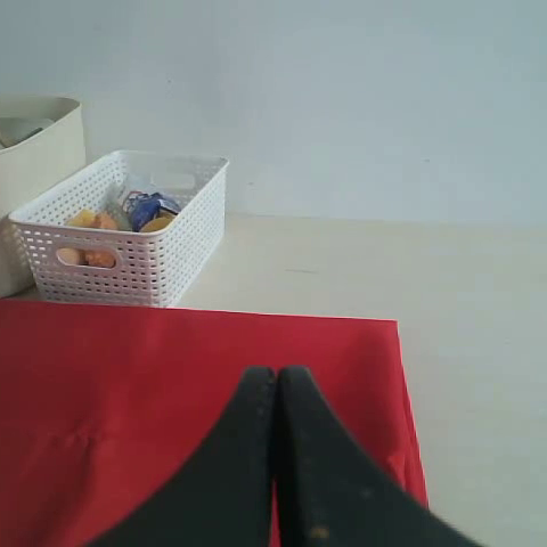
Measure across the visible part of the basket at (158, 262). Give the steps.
Real size ≈ 22.2 cm
Edges: (12, 222), (222, 233)
Size in pixels = √((222 - 12)² + (233 - 222)²) = 210 px
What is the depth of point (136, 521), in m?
0.07
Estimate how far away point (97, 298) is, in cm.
51.1
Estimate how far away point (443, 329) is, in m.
0.49
